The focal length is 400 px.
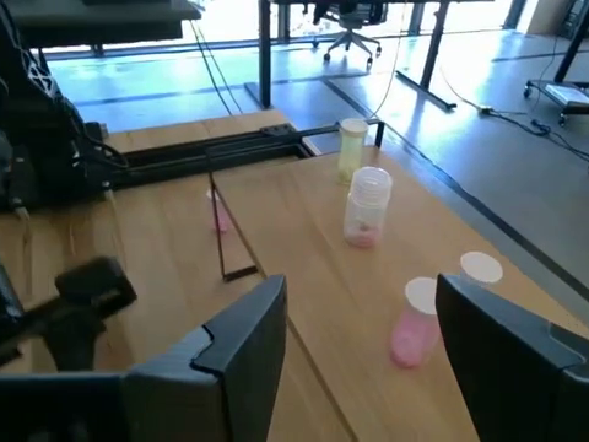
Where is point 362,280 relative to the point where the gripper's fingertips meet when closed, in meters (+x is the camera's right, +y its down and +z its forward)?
(0.033, 0.028, 0.199)

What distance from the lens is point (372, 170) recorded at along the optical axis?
31.7 cm

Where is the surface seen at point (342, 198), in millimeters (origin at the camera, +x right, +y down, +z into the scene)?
(49, -22, 387)

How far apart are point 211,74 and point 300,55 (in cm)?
93.3

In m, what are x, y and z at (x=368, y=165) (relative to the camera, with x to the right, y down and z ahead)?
(0.083, -0.062, 0.435)

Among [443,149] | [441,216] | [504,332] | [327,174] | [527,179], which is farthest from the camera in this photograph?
[443,149]

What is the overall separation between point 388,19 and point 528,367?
427.2 cm

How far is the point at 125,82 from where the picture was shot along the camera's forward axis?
2979 millimetres

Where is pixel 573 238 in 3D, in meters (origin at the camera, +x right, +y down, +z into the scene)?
(1.406, 0.089, 1.862)

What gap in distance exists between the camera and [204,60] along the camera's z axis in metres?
3.39

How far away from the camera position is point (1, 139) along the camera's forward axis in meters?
0.32

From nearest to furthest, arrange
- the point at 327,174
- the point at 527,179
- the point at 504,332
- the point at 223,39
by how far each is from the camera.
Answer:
the point at 504,332
the point at 327,174
the point at 527,179
the point at 223,39

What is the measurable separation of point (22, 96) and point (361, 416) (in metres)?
0.50

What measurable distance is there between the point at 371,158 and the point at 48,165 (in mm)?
434

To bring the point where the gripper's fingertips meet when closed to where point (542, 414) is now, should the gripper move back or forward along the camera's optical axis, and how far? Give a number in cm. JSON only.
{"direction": "back", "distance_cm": 4.9}

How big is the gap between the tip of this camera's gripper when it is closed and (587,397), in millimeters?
61

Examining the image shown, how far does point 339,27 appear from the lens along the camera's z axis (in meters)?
3.65

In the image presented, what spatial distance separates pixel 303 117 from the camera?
107.57 inches

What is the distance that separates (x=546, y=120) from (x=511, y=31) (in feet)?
8.37

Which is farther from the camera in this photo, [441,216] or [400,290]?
[441,216]

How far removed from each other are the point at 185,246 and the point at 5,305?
273mm

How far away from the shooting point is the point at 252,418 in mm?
73

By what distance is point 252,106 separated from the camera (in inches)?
109.95

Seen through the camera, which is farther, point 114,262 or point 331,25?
point 331,25

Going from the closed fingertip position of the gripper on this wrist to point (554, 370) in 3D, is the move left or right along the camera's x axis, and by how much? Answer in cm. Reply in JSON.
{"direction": "right", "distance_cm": 1.8}

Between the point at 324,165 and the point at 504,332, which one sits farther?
the point at 324,165

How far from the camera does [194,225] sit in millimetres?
571
